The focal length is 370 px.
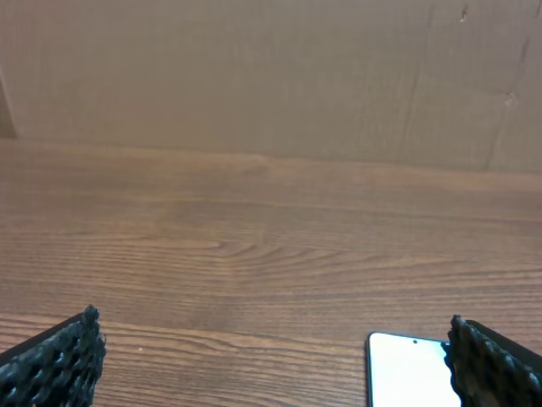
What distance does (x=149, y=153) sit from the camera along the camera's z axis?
24.36 inches

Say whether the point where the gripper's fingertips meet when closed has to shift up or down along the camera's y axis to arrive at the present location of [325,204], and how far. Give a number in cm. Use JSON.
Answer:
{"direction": "up", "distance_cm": 3.3}

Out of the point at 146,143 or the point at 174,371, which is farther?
the point at 146,143

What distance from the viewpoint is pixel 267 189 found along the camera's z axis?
1.701ft

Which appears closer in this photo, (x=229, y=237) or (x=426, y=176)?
(x=229, y=237)

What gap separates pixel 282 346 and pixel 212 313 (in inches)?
2.69

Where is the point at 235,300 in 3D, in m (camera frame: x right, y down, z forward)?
(-0.032, 0.087, 0.333)

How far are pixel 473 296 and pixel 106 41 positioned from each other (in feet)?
1.970

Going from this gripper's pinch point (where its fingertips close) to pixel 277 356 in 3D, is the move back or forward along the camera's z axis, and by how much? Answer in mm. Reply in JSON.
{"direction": "forward", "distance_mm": 187}

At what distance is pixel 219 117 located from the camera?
0.604 meters

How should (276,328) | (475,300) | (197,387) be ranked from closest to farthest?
1. (197,387)
2. (276,328)
3. (475,300)

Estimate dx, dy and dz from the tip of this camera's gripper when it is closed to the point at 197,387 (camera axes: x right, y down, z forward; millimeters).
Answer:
(-53, 96, 164)

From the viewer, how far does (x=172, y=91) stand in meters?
0.591

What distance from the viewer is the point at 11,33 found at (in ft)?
1.877

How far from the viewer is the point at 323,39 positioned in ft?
1.755

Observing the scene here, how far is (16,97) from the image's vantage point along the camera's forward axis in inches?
24.42

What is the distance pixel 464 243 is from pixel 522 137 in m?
0.281

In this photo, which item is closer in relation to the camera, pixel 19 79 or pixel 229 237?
pixel 229 237

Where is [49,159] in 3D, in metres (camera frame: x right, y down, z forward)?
(-0.351, -0.069, 0.584)

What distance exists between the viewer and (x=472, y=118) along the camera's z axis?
22.30 inches

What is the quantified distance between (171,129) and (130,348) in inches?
16.32

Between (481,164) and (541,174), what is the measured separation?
9.5cm

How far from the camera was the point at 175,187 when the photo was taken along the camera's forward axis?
51.8 centimetres

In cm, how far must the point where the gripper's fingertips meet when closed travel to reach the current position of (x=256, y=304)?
24.1

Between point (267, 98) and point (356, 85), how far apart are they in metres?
0.140

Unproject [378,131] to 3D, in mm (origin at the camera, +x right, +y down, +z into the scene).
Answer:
(175, -116, 590)

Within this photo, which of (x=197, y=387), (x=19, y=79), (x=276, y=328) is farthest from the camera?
(x=19, y=79)
